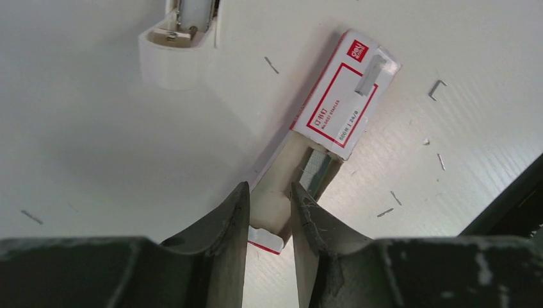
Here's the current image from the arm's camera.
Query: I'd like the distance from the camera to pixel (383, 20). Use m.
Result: 0.174 metres, roughly.
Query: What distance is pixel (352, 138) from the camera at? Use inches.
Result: Around 6.4 inches.
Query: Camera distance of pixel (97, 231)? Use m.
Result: It's roughly 0.161 metres from the lens.
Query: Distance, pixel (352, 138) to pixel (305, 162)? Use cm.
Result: ~3.2 centimetres
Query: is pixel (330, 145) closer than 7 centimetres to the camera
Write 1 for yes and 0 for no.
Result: 0
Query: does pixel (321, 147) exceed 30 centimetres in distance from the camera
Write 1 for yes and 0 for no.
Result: 0
